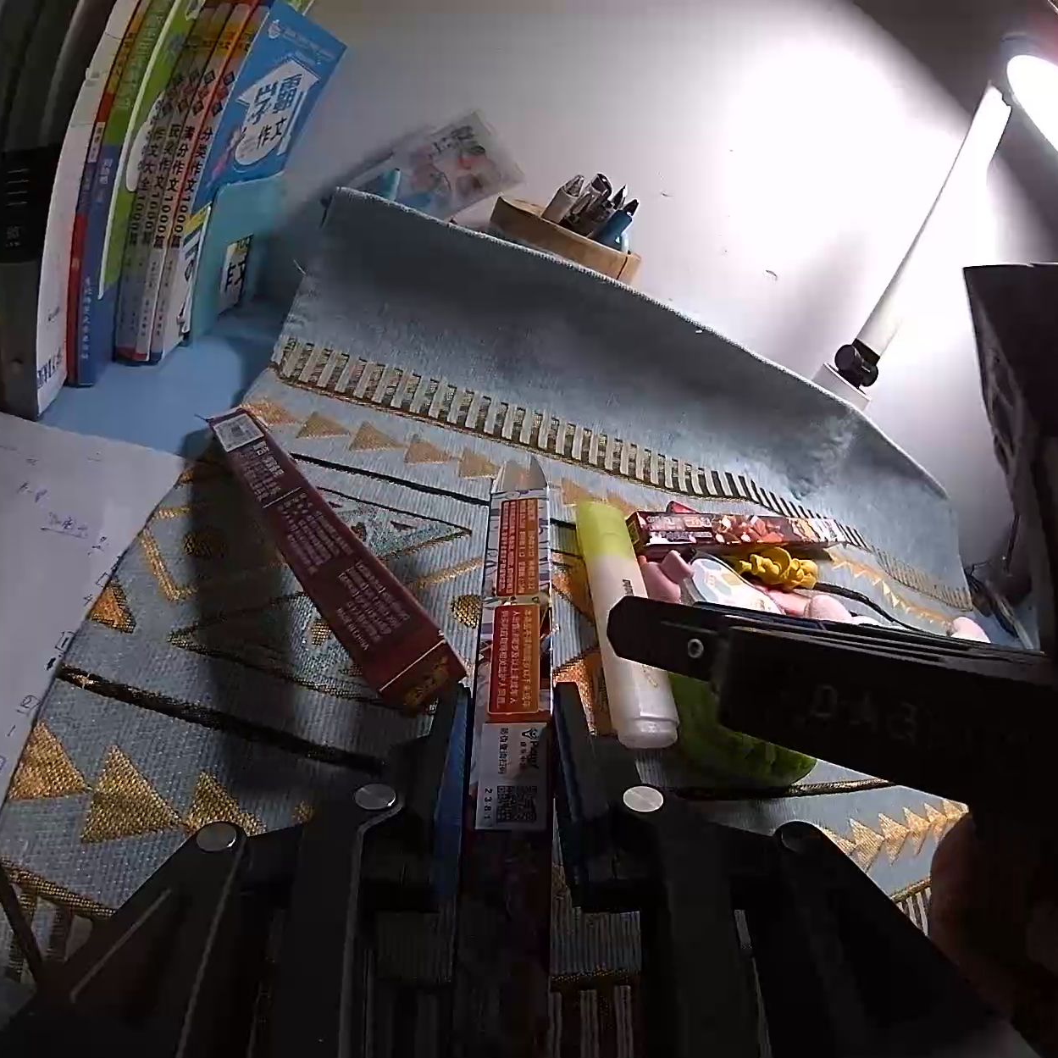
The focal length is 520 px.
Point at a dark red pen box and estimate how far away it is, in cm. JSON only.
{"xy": [396, 644], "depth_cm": 12.2}
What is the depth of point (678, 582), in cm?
21.1
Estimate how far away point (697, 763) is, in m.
0.168
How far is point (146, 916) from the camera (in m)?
0.046
